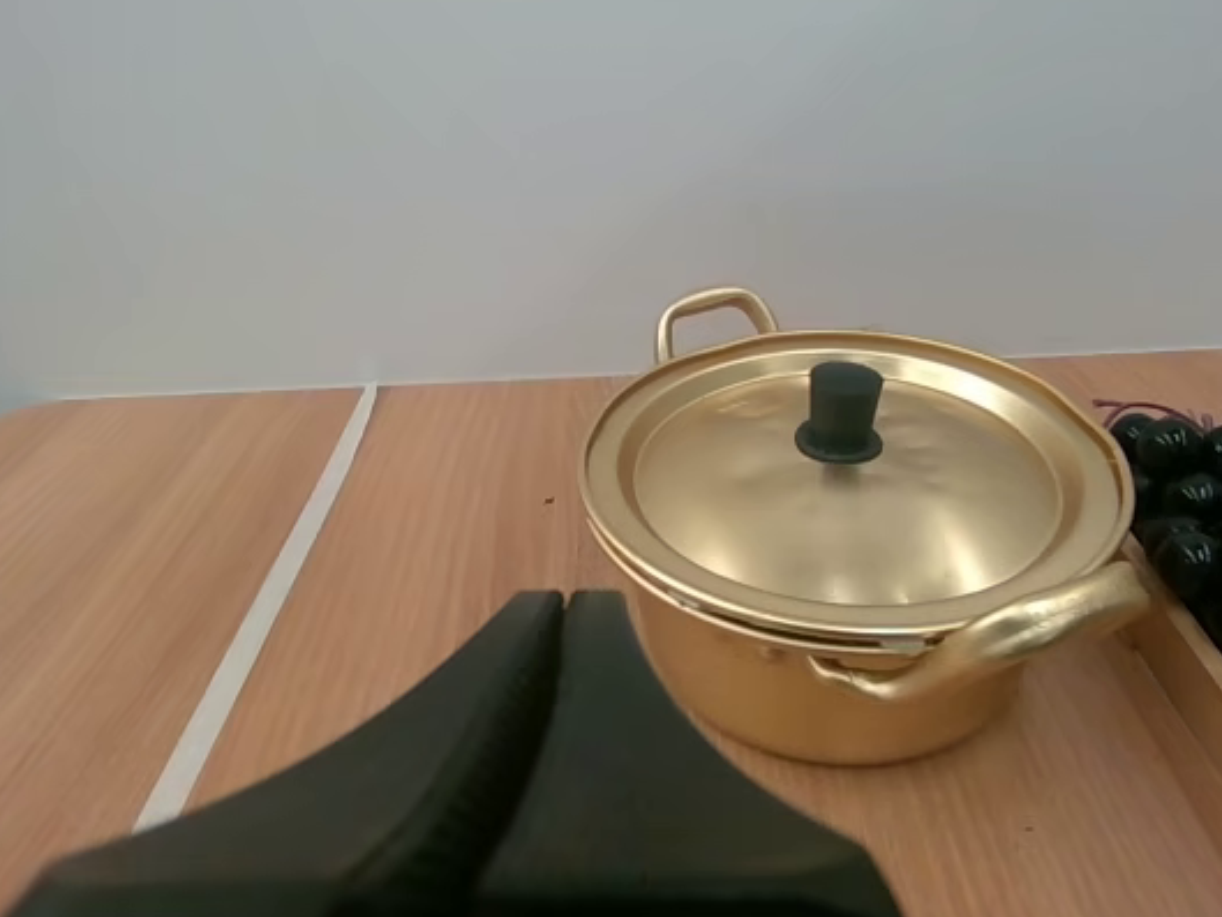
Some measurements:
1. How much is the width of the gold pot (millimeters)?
around 159 millimeters
